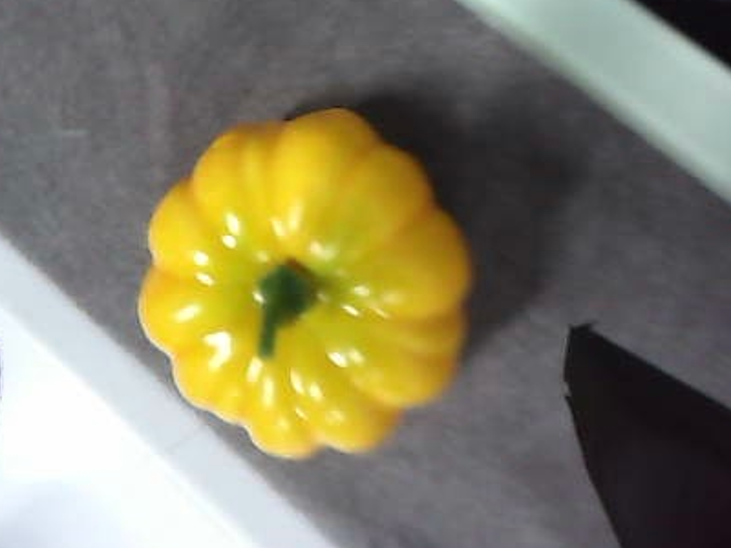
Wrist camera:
> State the lateral offset of the pumpkin at pixel 304,280 with respect to the gripper tips. Use centimetres.
right by 0.4 centimetres
> how far till the fingertips are even with the pumpkin at pixel 304,280
Use centimetres.
about 5.9 centimetres
